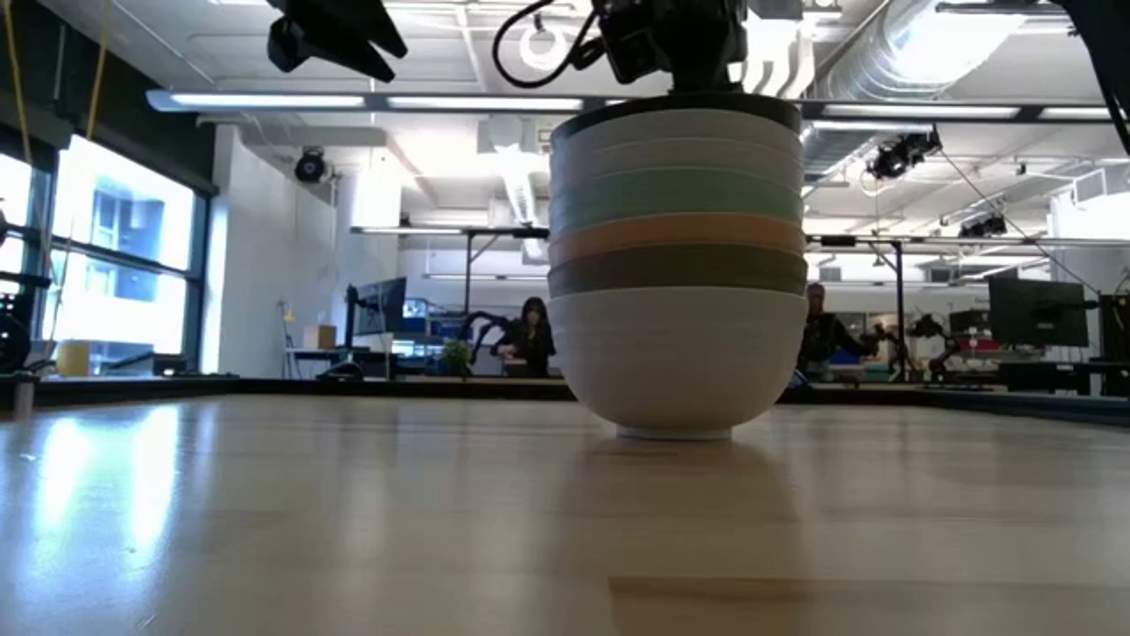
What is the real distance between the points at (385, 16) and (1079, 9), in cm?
51.7
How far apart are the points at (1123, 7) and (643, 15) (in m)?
0.33
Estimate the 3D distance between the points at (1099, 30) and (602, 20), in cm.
35.7
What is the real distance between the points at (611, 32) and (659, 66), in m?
0.05
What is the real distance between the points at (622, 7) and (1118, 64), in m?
0.35
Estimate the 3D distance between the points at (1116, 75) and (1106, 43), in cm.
2.4
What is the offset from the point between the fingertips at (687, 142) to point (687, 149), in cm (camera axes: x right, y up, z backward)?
0.2, -0.2, -1.0
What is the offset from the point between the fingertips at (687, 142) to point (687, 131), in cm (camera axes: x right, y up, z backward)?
-0.3, 0.4, 1.3
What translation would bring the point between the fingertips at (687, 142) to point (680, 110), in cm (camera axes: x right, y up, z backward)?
-0.7, 2.0, 1.0
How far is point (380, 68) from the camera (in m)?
0.49
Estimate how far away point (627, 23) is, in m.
0.46
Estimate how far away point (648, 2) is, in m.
0.41
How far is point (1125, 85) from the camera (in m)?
0.41
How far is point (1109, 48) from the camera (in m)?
0.41
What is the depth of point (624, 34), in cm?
45.9
